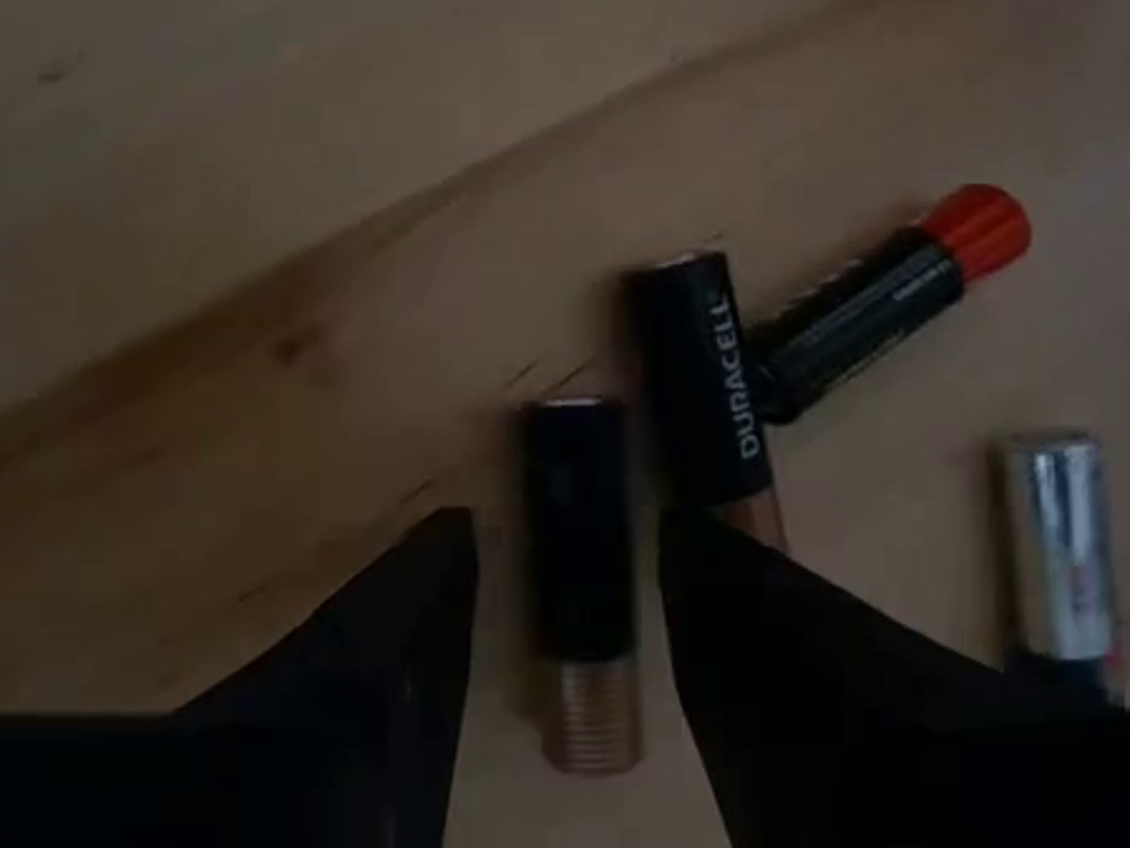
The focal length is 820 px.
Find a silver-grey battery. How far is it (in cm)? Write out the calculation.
Pixel: (1053, 486)
Opposite edges: (1051, 430), (1066, 686)
Span in pixels = √((1066 − 1051)² + (686 − 430)²) = 256 px
Physical span ≈ 4.3 cm
Distance from the camera = focal length × physical span ÷ span in pixels = 820 × 4.3 ÷ 256 = 13.8 cm
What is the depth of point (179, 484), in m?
0.10
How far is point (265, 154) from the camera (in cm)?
9.5
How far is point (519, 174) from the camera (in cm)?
10.5
